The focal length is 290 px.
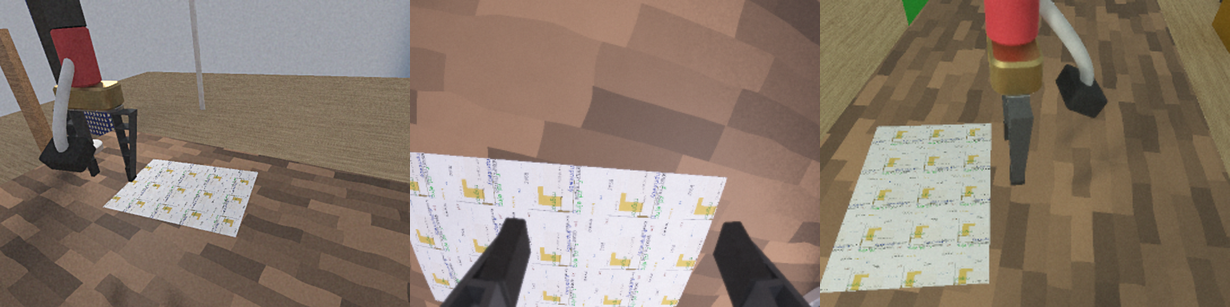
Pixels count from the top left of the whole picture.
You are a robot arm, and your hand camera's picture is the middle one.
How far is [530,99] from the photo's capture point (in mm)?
192

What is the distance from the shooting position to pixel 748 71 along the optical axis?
0.191 meters

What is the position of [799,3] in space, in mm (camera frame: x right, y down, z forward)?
(138, -114, 168)

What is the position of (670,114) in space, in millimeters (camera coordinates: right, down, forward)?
(39, -28, 203)

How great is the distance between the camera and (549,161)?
0.699 feet

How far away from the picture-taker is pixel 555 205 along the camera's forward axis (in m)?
0.230

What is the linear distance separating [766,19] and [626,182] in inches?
6.42

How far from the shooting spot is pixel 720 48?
183 millimetres

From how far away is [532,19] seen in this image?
16.9cm

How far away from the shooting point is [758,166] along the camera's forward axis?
0.739ft

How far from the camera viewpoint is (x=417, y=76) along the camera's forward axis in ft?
0.579

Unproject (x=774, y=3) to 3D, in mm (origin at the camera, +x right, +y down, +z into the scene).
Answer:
(115, -109, 169)

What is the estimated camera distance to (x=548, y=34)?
0.174 metres
